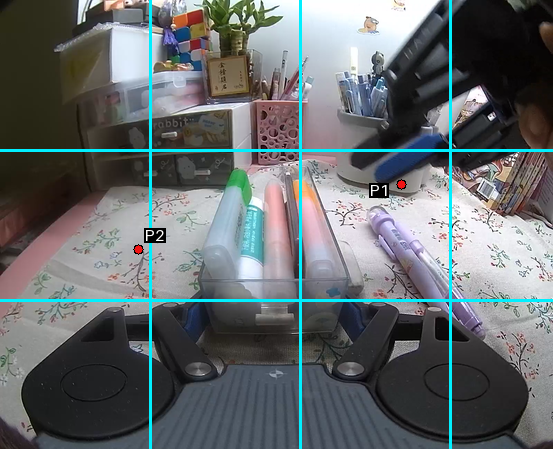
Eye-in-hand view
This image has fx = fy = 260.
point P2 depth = 20 cm
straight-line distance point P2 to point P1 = 29 cm
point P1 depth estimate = 29 cm
